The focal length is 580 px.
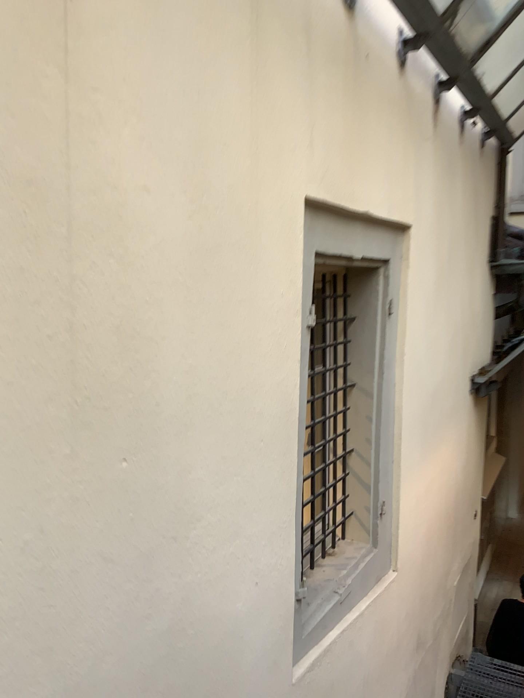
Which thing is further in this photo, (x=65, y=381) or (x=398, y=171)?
(x=398, y=171)

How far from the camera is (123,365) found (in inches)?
44.6

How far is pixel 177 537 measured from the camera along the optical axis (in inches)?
52.8

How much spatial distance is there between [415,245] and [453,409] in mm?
1425

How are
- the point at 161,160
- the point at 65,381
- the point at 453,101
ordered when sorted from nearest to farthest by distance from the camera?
the point at 65,381, the point at 161,160, the point at 453,101

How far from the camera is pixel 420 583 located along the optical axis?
3.47 m

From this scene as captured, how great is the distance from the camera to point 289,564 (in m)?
1.87

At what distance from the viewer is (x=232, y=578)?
1578mm

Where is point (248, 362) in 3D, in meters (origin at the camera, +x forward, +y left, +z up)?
(1.56, 0.04, -0.04)

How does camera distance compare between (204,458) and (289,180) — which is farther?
(289,180)

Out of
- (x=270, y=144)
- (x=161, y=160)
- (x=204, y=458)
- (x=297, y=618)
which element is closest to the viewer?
(x=161, y=160)

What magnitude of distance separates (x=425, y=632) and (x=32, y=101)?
3.81m

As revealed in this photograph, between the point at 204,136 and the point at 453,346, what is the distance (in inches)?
109

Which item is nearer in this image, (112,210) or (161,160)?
(112,210)

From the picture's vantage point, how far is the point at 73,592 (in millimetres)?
1069

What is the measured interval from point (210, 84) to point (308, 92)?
531 millimetres

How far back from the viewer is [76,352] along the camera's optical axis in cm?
103

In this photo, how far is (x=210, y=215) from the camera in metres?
1.35

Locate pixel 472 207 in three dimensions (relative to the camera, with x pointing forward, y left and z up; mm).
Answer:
(4023, -1446, 967)

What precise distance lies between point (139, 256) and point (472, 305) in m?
3.55

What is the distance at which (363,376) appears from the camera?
2.80 meters

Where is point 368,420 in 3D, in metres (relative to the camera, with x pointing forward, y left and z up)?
(2.85, -0.52, -0.36)

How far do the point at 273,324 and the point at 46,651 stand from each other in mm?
964
